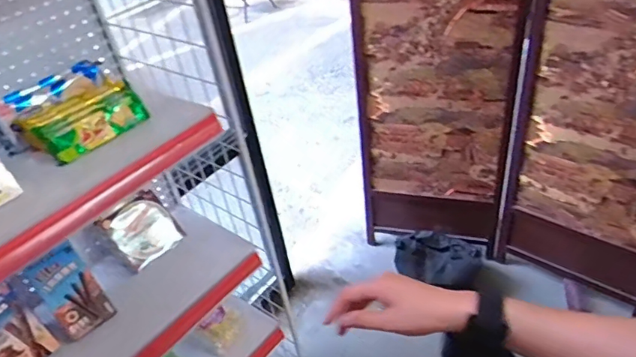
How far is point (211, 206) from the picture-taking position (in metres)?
1.059

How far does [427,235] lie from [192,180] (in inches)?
36.46

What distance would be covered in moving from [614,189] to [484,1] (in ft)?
2.167

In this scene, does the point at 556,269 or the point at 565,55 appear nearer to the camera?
the point at 565,55

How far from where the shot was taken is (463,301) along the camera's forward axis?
1.544ft

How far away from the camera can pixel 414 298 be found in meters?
0.483

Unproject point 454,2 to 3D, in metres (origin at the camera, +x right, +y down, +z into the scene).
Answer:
(0.369, -0.474, 1.312)

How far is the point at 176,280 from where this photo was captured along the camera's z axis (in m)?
1.021

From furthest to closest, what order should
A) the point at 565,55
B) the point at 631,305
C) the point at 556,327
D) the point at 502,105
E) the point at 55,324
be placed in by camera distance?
the point at 631,305, the point at 502,105, the point at 565,55, the point at 55,324, the point at 556,327

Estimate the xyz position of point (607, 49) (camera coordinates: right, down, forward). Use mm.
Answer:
(722, -322, 1212)

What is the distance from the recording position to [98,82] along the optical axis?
84.4 cm

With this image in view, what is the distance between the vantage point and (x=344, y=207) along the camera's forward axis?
7.213 ft

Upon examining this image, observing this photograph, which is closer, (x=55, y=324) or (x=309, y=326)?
(x=55, y=324)

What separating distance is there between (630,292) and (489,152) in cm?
66.2

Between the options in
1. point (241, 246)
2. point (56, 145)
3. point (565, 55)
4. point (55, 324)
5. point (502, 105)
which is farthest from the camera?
point (502, 105)

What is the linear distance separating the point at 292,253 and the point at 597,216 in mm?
1085

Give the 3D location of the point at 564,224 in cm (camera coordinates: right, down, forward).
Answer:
(79.8, 14.9, 157.6)

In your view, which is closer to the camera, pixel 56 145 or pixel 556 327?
pixel 556 327

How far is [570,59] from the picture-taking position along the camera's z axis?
127.7 cm

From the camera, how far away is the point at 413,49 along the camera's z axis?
142.3 cm

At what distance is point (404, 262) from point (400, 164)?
34.0 cm

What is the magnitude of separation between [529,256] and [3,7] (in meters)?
1.668

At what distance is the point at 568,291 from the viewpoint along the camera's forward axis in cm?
170.6
